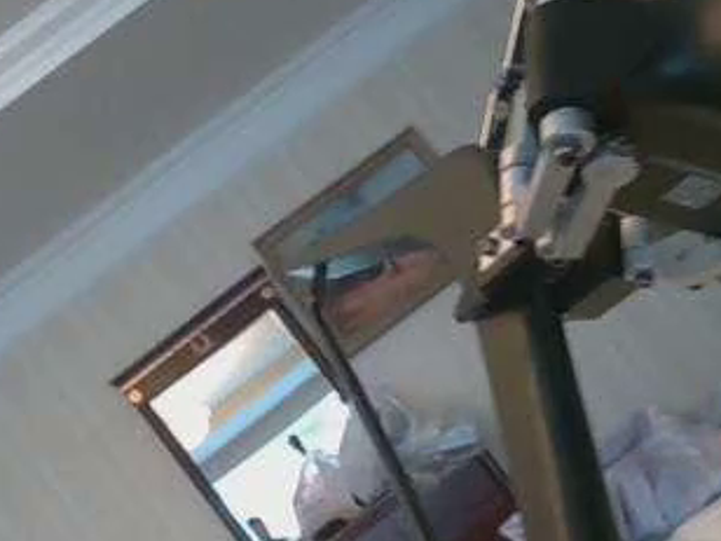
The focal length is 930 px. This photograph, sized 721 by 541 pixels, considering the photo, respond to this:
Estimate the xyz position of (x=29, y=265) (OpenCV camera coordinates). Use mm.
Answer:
(-1263, -8, 3614)

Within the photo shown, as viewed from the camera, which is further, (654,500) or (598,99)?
(654,500)

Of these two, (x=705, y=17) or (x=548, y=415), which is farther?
(x=548, y=415)

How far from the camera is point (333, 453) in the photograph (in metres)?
3.199

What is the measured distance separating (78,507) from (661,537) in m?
2.850

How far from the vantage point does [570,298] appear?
25.5 centimetres

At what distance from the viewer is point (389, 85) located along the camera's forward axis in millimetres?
3758

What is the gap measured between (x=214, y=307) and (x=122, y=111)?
30.46 inches

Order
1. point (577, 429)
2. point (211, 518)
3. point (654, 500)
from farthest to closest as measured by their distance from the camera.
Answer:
point (211, 518)
point (654, 500)
point (577, 429)

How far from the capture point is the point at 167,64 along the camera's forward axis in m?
3.194

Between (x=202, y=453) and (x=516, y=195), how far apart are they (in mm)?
3333

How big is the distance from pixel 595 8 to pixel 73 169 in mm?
3307

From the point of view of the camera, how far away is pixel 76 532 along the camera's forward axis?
3401mm

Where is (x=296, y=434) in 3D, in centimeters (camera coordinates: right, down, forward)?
(-23.8, 61.6, 341.5)

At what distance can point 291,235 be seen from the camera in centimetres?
361.5

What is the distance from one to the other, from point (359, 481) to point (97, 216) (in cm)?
148.2

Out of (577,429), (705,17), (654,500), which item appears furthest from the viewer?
(654,500)

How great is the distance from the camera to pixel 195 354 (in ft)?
11.488

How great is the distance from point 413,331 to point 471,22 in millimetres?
1268

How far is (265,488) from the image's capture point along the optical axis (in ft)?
11.064

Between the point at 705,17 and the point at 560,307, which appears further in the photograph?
the point at 560,307

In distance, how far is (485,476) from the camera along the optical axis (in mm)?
2928

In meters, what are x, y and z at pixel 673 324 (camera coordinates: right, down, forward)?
(1.184, 0.207, 3.455)
